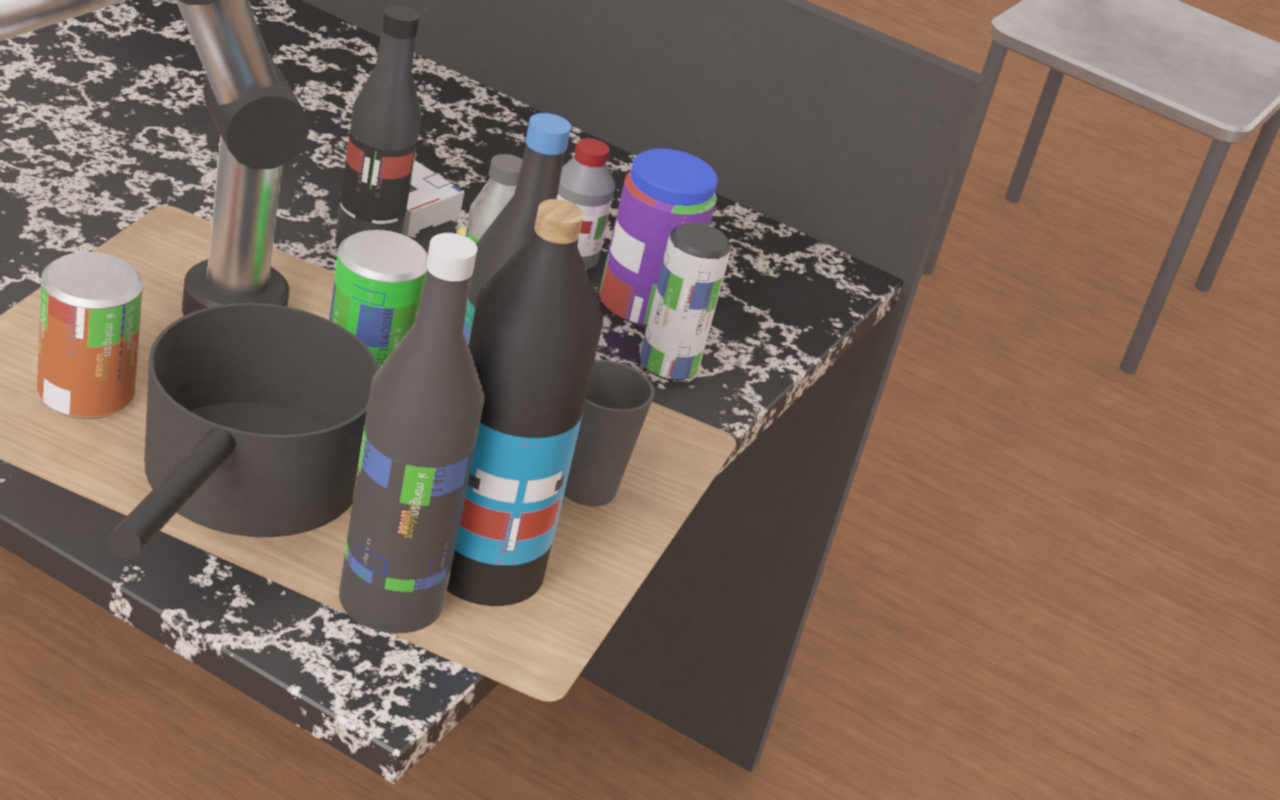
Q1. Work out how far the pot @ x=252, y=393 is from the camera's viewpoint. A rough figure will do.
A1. 1.6 m

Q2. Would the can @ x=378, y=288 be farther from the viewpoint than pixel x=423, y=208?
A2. No

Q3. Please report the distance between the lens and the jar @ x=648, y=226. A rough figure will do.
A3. 1.8 m

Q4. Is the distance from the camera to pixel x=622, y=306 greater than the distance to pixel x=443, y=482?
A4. Yes

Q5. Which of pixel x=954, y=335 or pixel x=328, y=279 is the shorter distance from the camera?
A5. Pixel x=328, y=279

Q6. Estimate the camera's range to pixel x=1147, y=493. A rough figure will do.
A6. 3.0 m

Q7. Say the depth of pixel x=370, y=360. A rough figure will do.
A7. 1.5 m

